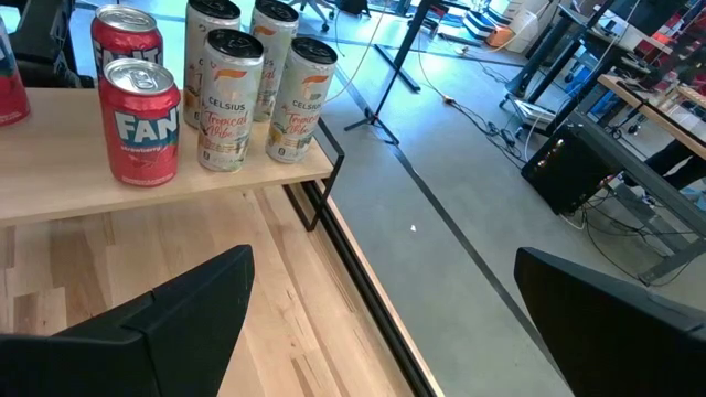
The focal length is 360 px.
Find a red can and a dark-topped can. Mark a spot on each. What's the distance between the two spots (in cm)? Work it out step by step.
Red can: at (126, 36), depth: about 35.9 cm
Dark-topped can: at (310, 65), depth: about 38.8 cm
Offset across the image: about 18.4 cm
Depth offset = 38.8 - 35.9 = 2.9 cm
Straight-line distance = sqrt(offset across the image^2 + depth offset^2) = sqrt(18.4^2 + 2.9^2) = 18.6 cm
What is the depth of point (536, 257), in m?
0.099
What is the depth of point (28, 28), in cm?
45.4
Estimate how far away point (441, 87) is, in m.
3.493
